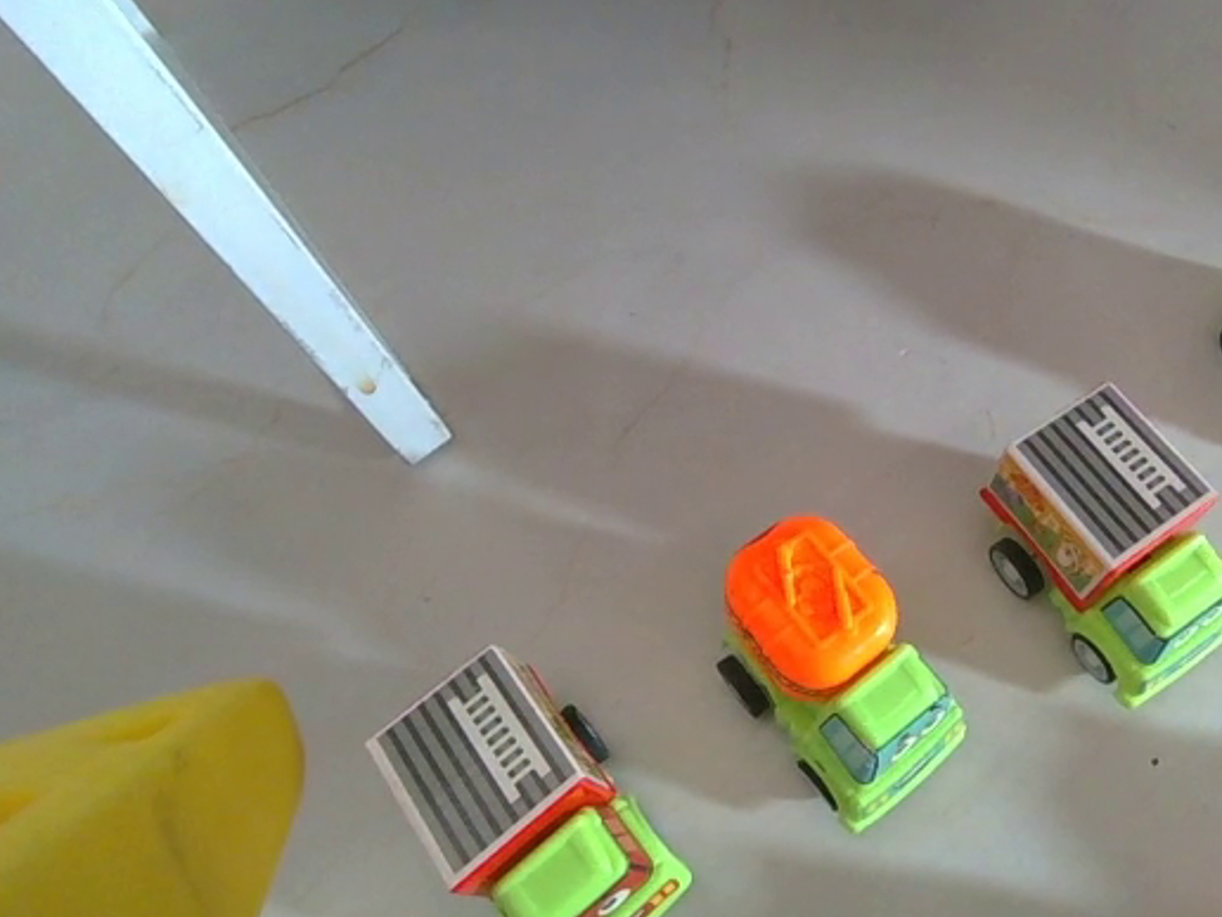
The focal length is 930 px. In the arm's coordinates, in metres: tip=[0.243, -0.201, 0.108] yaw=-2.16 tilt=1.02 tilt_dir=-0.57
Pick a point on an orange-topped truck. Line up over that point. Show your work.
Orange-topped truck: pixel (815, 657)
Spot straight below the gripper: (784, 841)
Gap right in the image ≈ 0.006 m
Gap up in the image ≈ 0.023 m
Image right, in the arm's axes = (cos(yaw), sin(yaw)) = (cos(-2.16), sin(-2.16)) = (-0.556, -0.831)
Image up, in the arm's axes = (-sin(yaw), cos(yaw)) = (0.831, -0.556)
Move = gap right × image right + gap up × image up = 0.006 × (-0.556, -0.831) + 0.023 × (0.831, -0.556) = (0.016, -0.018) m
New position = tip + move = (0.243, -0.201) + (0.016, -0.018) = (0.259, -0.219) m
Length of the move = √(0.016² + (-0.018)²) = 0.024 m
Lined up before moving (within 0.02 m)? 0.024 ≥ 0.02, so no
